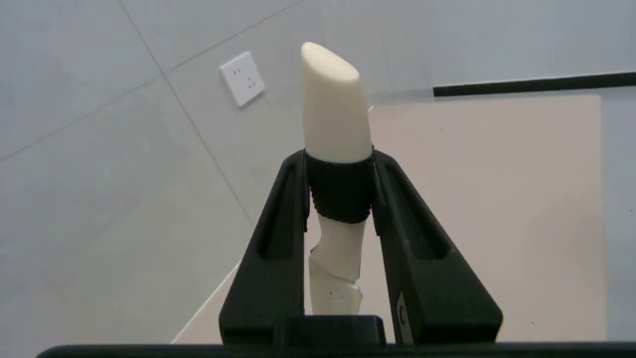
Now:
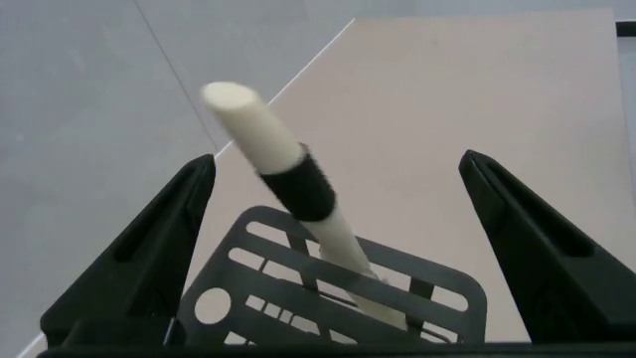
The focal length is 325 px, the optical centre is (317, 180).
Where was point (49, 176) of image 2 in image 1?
[137, 266]
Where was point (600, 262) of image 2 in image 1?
on the gripper
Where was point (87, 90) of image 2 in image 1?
[165, 201]
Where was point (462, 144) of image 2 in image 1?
[461, 224]
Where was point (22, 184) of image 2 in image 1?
[121, 274]
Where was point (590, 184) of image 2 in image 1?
[569, 264]
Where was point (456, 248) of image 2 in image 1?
hidden
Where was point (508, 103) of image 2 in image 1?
[504, 183]
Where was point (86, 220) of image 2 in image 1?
[160, 297]
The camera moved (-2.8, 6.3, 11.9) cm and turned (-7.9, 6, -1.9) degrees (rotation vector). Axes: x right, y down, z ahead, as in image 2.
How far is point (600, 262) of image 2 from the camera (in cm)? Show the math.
Same point in image 1: it moves with the camera, so can't triangulate
Depth ~ 7.5 cm
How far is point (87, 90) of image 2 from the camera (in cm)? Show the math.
Same point in image 1: (165, 201)
Lens distortion: small
With the camera's turn undone = (165, 201) rotated by (7.9, -6, 1.9) degrees = (121, 150)
Disparity in y = 150 - 90 = 60 px
Pixels from centre = 150 - 180 = -30 px
Depth = (focal length * move down - pixels from centre * move ahead) / disparity = (325 * 6.3 - (-30) * 11.9) / 60 = (2047.5 - (-357)) / 60 = 2404.5 / 60 = 40.1 cm
